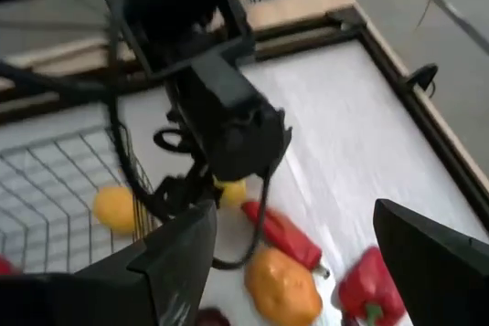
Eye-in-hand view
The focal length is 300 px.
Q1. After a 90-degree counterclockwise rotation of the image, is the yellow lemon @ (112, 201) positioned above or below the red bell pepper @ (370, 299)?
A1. Below

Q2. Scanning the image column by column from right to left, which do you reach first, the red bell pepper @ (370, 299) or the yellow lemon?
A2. The red bell pepper

